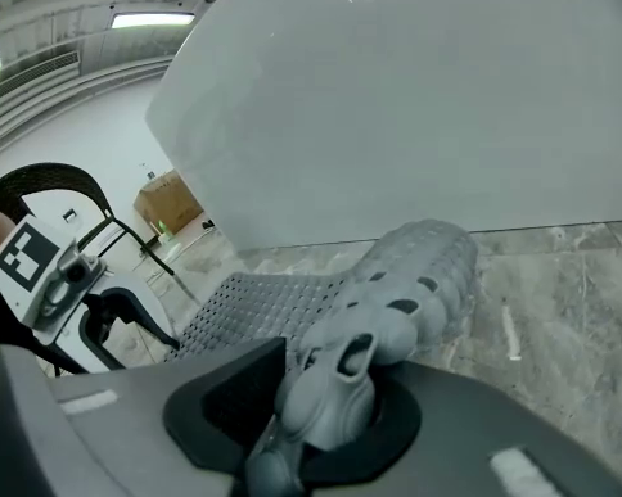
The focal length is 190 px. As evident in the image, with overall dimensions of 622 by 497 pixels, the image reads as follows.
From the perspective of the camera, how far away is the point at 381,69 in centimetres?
20.1

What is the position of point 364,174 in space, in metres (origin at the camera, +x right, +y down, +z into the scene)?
(0.095, -0.130, 0.324)

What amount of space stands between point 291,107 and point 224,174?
0.260m

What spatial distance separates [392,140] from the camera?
26.7 cm

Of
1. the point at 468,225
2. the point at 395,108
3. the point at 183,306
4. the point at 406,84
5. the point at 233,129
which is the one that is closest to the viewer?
the point at 406,84

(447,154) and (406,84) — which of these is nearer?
(406,84)

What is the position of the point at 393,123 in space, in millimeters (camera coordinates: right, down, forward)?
(125, -184, 248)

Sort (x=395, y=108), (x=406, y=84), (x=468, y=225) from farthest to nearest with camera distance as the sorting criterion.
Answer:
(x=468, y=225) > (x=395, y=108) > (x=406, y=84)

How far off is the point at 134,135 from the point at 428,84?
11.676ft

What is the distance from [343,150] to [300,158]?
8.8 centimetres

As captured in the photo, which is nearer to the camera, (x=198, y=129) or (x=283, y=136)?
(x=283, y=136)

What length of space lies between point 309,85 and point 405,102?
0.485ft

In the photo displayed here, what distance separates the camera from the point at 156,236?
91.73 inches

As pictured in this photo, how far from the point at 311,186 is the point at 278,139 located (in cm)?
11.5

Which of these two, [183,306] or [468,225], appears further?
[183,306]

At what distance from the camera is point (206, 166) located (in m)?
0.459

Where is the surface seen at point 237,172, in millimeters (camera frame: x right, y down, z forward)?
(-179, -186, 435)

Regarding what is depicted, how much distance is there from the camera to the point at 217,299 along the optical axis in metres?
0.476

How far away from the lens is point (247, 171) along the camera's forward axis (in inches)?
16.55

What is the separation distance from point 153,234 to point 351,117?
3103 mm

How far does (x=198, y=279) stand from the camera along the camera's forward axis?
65.5 centimetres

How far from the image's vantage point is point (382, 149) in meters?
0.283

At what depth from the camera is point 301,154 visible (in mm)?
344
